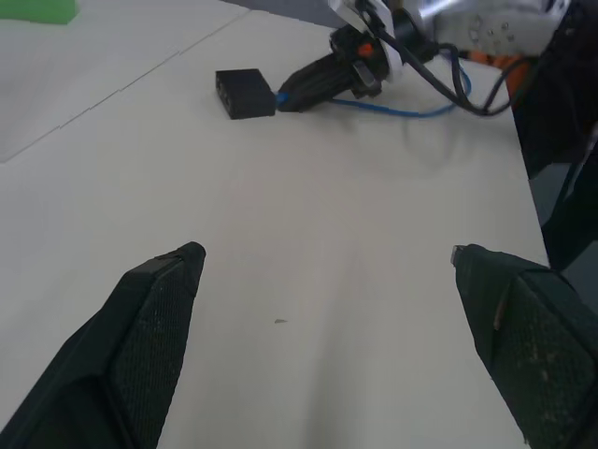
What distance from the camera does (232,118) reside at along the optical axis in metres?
0.354

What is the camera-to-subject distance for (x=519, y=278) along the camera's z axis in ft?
0.239

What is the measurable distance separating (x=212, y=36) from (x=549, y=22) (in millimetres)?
389

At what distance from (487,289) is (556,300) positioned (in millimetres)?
18

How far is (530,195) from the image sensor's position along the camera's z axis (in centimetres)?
34.7

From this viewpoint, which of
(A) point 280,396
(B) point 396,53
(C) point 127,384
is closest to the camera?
(C) point 127,384

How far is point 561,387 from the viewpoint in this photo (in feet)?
0.205

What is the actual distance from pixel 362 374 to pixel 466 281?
4.80 inches

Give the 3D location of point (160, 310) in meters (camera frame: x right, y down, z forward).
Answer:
(-0.028, 0.017, 0.073)

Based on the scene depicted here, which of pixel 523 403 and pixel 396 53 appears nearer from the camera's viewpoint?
pixel 523 403

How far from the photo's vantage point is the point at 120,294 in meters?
0.071

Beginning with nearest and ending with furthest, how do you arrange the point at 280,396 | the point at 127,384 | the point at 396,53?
the point at 127,384 → the point at 280,396 → the point at 396,53

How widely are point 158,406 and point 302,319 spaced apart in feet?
0.475

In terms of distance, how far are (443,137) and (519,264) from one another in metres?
0.345

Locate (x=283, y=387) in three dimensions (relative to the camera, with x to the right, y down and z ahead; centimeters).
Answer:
(-0.8, 8.1, 18.5)

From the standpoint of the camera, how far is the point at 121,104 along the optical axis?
0.348m

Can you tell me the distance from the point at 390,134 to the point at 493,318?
0.325 metres

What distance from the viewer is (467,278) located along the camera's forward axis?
95 mm

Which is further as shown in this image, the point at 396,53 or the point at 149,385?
the point at 396,53

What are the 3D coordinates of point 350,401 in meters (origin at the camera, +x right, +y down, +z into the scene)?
(0.026, 0.090, 0.188)

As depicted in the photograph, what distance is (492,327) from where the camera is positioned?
3.19 inches

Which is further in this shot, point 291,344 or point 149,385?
point 291,344

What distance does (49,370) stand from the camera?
59mm
